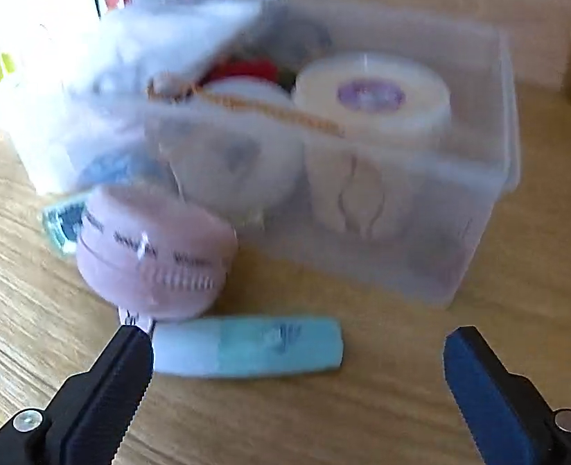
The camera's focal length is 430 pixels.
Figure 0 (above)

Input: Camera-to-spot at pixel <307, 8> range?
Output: 26 centimeters.
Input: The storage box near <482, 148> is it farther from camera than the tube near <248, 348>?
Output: Yes.
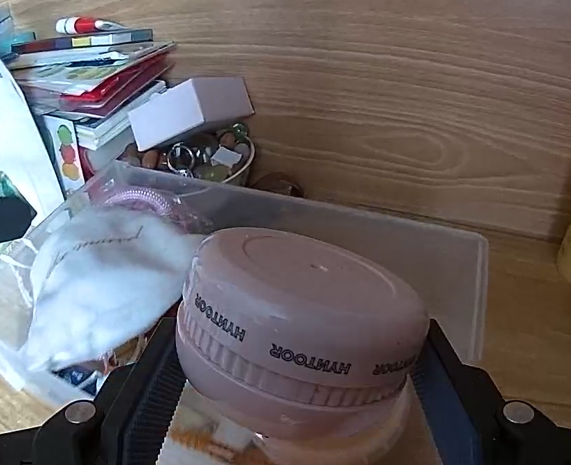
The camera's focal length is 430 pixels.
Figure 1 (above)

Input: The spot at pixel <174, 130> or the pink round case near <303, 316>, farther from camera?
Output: The spot at pixel <174, 130>.
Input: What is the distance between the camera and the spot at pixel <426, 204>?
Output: 35 centimeters.
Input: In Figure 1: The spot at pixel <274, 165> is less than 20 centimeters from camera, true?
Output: No.
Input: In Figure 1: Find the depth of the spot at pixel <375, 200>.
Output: 36 centimeters.
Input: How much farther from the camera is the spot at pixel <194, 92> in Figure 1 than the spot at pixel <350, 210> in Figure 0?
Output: 13 centimeters.
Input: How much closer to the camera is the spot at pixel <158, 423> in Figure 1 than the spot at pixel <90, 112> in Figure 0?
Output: 9 centimeters.
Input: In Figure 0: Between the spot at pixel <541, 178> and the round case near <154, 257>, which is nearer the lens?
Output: The round case near <154, 257>.
